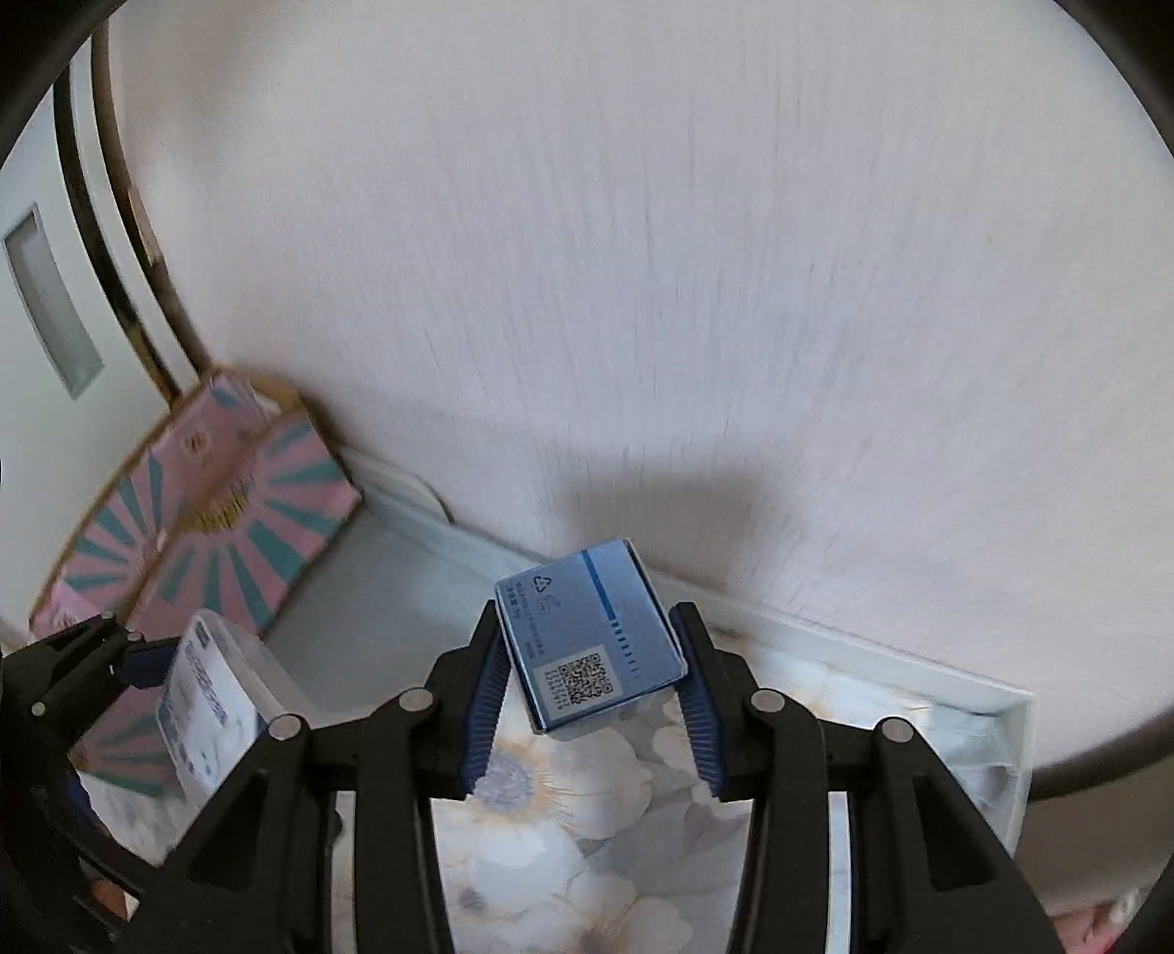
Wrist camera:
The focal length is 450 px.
Looking at the picture, what's the actual width of the small blue carton?
[A] 0.4 cm [B] 0.8 cm [C] 3.6 cm [D] 1.7 cm
[C]
Please compare the floral cloth and the small blue carton and say which is nearer to the camera.
[A] the small blue carton [B] the floral cloth
[A]
